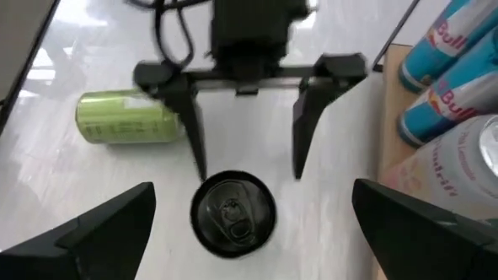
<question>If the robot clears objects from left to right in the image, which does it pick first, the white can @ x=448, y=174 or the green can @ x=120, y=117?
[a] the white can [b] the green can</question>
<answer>[b] the green can</answer>
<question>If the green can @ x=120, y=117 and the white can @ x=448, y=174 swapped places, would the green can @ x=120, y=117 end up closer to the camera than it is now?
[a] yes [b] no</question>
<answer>[a] yes</answer>
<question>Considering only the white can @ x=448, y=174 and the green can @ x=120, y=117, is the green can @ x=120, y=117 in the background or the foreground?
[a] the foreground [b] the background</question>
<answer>[b] the background</answer>
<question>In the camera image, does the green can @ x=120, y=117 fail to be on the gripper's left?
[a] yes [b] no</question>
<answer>[b] no</answer>
